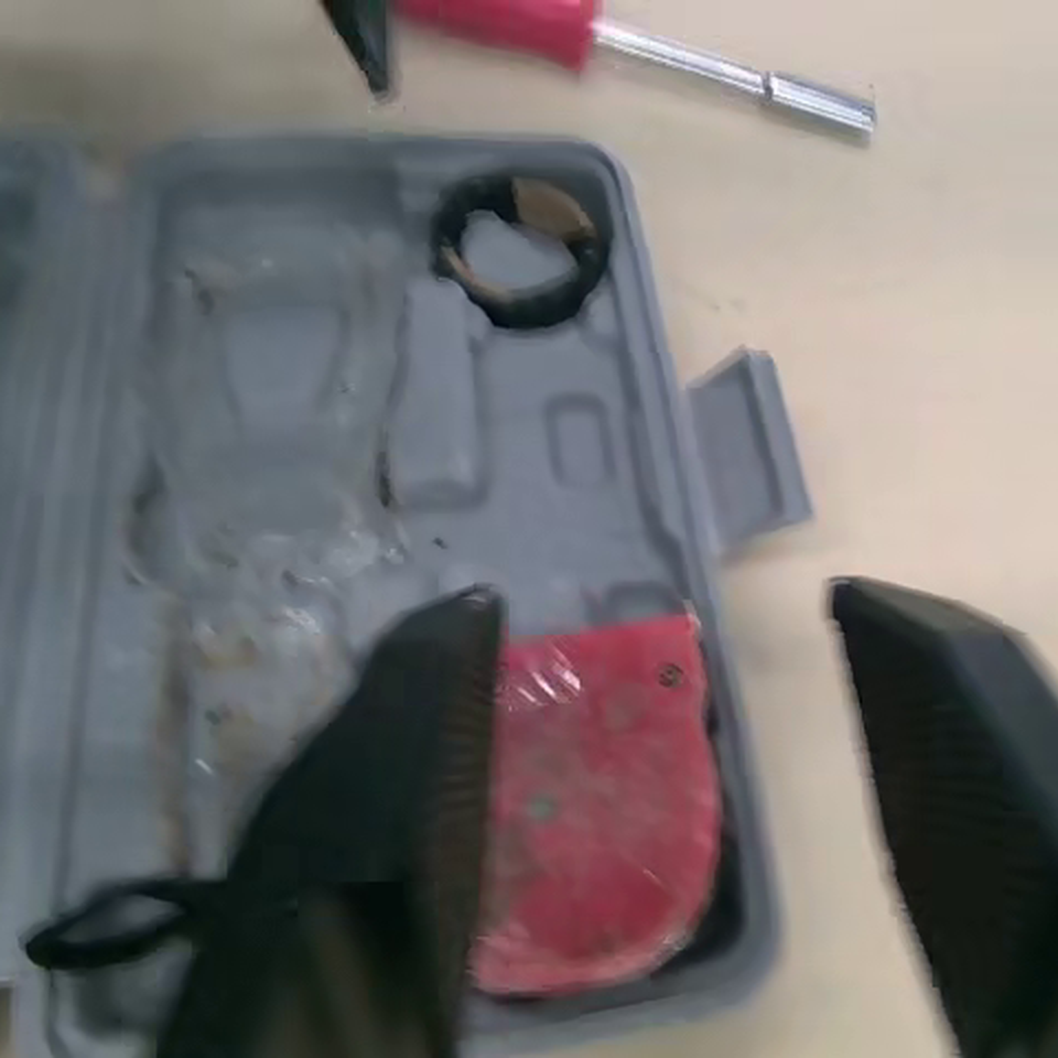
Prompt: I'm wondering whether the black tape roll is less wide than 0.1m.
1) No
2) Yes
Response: 2

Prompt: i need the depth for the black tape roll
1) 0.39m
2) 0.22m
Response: 2

